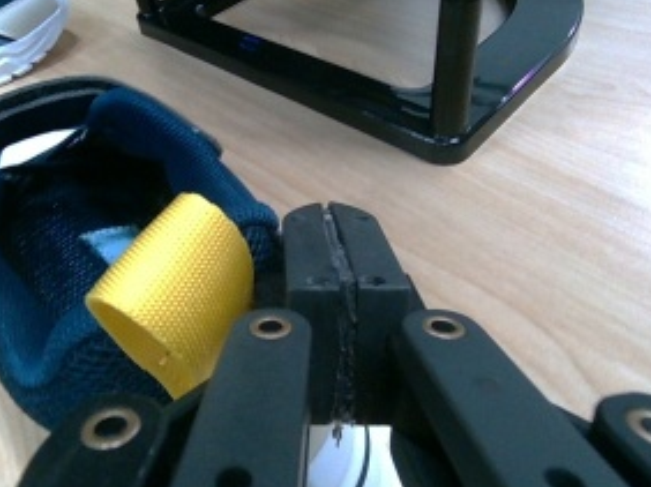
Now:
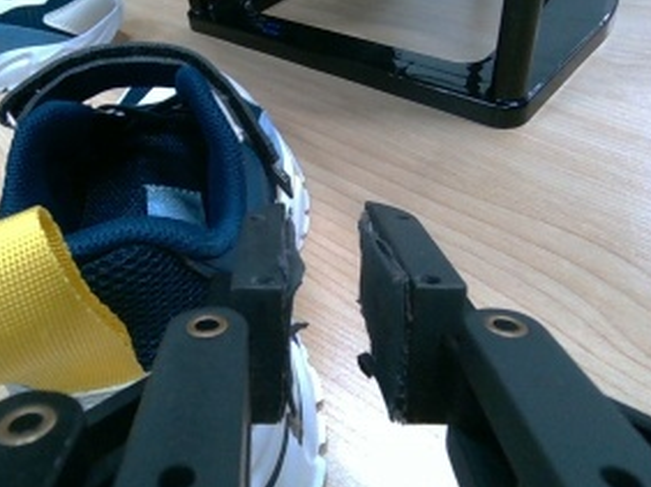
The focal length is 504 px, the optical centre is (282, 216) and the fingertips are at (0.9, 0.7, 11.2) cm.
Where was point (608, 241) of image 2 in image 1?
[528, 307]
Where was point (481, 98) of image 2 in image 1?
[421, 132]
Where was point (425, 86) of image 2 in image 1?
[368, 114]
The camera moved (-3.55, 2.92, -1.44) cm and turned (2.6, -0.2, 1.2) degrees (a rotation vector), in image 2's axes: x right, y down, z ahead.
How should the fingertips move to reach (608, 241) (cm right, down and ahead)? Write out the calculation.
Same point in image 1: (528, 307)
Lens distortion: small
Corrected for the turn = (528, 307) rotated by (-2.6, 0.2, -1.2) degrees = (535, 326)
Parallax in y = 326 - 241 = 85 px
Pixels from centre = 326 - 216 = 110 px
Depth = (focal length * move down - pixels from centre * move ahead) / parallax = (504 * 2.92 - 110 * (-1.44)) / 85 = (1471.68 - (-158.4)) / 85 = 1630.08 / 85 = 19.2 cm
Right of the camera = (x - centre x) * depth / focal length = (608 - 282) * 19.2 / 504 = 12.4 cm
Down from the camera = (y - centre y) * depth / focal length = (241 - 216) * 19.2 / 504 = 1.0 cm
From the fingertips = (right, down, depth) - fingertips = (12.4, 1.0, 19.2) - (0.9, 0.7, 11.2) = (11.5, 0.3, 8.0) cm
Would the fingertips close on that exact spot? no
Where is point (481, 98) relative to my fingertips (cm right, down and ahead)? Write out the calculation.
Same point in image 1: (421, 132)
Lens distortion: small
Corrected for the turn = (421, 132) rotated by (-2.6, 0.2, -1.2) degrees = (420, 152)
Parallax in x = 420 - 481 = -61 px
Pixels from centre = 420 - 282 = 138 px
Depth = (focal length * move right - pixels from centre * move ahead) / parallax = (504 * (-3.55) - 138 * (-1.44)) / (-61) = (-1789.2 - (-198.72)) / (-61) = -1590.48 / (-61) = 26.1 cm
Right of the camera = (x - centre x) * depth / focal length = (481 - 282) * 26.1 / 504 = 10.3 cm
Down from the camera = (y - centre y) * depth / focal length = (98 - 216) * 26.1 / 504 = -6.1 cm
From the fingertips = (right, down, depth) - fingertips = (10.3, -6.1, 26.1) - (0.9, 0.7, 11.2) = (9.4, -6.8, 14.9) cm
Would the fingertips close on that exact spot? no
